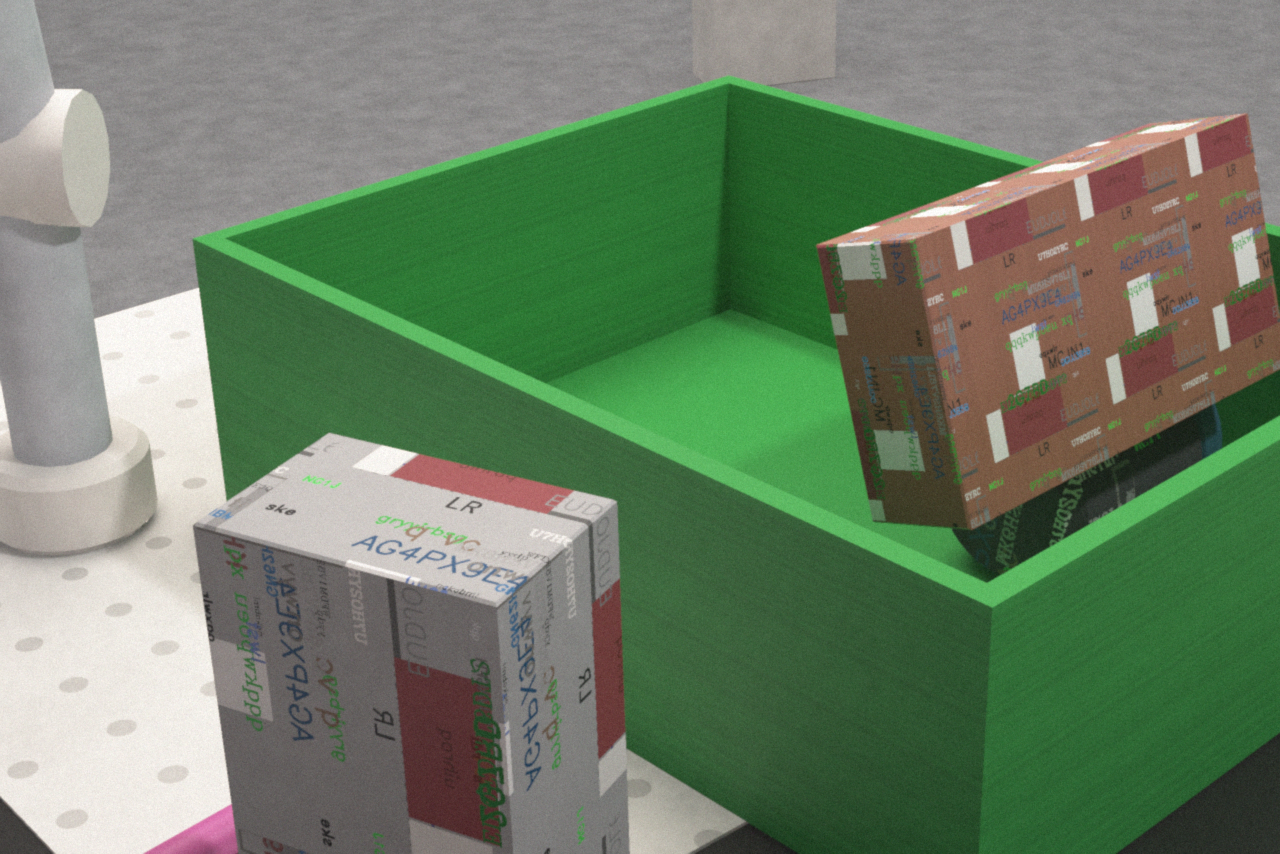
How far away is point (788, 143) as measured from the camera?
0.974m

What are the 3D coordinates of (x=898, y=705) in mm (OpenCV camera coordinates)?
(74, 80, 597)

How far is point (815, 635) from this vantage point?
61.4 centimetres

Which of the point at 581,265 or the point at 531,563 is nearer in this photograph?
the point at 531,563

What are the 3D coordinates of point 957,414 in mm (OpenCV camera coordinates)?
(101, -4, 660)

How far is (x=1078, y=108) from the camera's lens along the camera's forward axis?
4.134 metres

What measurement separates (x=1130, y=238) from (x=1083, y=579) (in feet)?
0.577

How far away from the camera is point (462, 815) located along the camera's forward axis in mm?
525

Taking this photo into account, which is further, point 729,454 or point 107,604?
point 729,454

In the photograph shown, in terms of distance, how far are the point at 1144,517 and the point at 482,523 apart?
19.9 cm

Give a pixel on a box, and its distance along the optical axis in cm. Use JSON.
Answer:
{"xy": [1051, 318], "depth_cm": 68.9}

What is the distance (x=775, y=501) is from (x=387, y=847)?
0.154 m

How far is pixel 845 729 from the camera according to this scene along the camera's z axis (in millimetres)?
618

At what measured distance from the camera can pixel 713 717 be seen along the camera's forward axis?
0.666 meters

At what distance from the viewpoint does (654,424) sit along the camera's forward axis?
0.927 metres

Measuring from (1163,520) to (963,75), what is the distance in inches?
152.13

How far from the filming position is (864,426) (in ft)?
2.253

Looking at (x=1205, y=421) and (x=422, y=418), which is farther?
(x=1205, y=421)
